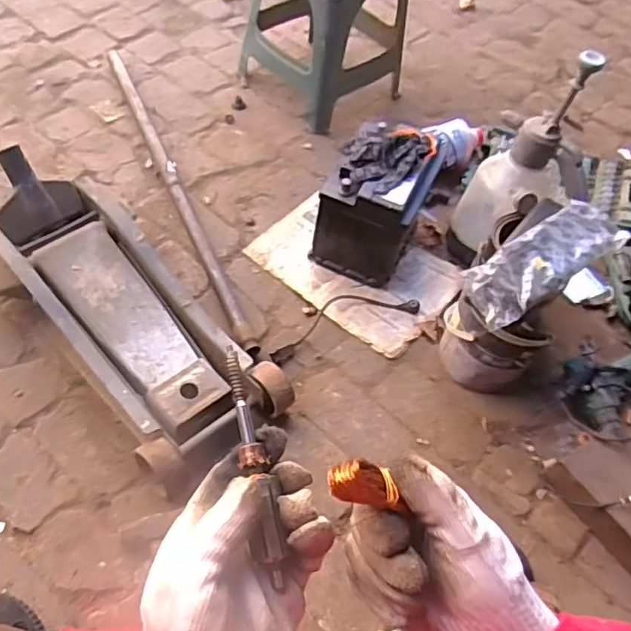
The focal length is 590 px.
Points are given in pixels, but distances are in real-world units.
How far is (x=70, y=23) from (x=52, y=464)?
116.6cm

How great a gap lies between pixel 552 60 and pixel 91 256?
50.67 inches

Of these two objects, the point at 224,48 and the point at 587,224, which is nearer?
the point at 587,224

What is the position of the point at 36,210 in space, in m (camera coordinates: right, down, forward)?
(-0.458, -0.164, 0.975)

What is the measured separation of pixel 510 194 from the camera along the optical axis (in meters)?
1.131

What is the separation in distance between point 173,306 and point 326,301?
30.0 cm

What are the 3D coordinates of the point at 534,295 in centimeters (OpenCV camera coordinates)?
(31.7, -1.9, 91.9)

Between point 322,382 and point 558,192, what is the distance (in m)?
0.572

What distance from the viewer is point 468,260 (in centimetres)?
123.1

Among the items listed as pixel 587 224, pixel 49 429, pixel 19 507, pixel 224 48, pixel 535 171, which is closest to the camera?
pixel 19 507

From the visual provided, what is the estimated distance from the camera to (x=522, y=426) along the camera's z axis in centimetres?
103.1

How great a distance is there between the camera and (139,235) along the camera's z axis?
1.007m

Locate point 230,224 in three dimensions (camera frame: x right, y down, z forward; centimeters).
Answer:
(-17.4, -16.8, 121.2)

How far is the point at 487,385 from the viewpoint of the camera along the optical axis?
105.9cm

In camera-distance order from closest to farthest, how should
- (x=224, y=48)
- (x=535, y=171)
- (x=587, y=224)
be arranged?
(x=587, y=224) → (x=535, y=171) → (x=224, y=48)

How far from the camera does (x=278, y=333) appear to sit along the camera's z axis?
108.5cm

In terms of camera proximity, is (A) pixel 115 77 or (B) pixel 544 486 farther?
(A) pixel 115 77

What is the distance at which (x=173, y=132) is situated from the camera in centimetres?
133.2

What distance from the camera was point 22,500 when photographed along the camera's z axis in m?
0.817

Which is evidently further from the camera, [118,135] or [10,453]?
[118,135]

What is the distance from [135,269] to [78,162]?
0.432 metres

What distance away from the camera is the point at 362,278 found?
1.176m

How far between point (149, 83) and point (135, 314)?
0.725m
